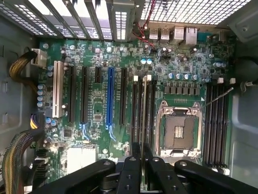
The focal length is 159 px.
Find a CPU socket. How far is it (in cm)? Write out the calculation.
Position in the image: (178, 129)
Edge pixels: (177, 156), (179, 107)
Apparent size = sqrt((179 - 177)^2 + (156 - 107)^2) = 49 px
Physical size ≈ 8.1 cm
Distance from the camera = focal length * physical size / apparent size = 159 * 8.1 / 49 = 26.3 cm
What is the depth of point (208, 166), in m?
0.26
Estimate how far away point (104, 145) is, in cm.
25.9
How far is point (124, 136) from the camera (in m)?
0.26
